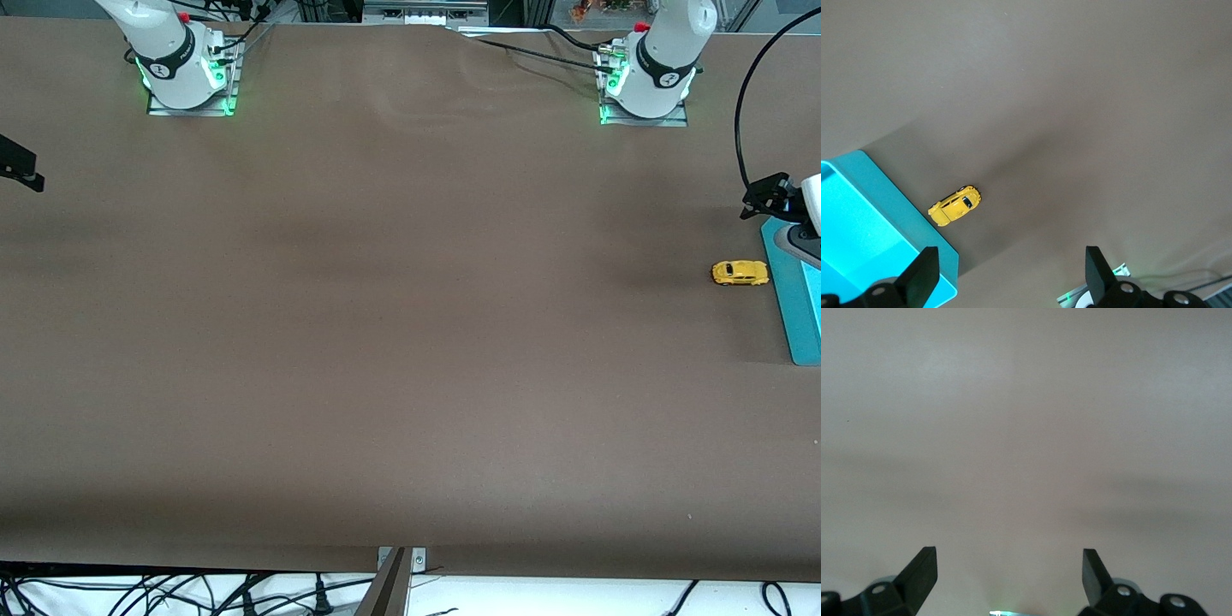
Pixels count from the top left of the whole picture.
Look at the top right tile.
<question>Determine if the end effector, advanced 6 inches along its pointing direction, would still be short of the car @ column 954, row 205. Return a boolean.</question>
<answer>true</answer>
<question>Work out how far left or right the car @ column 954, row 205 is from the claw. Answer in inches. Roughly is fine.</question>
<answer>left by 5 inches</answer>
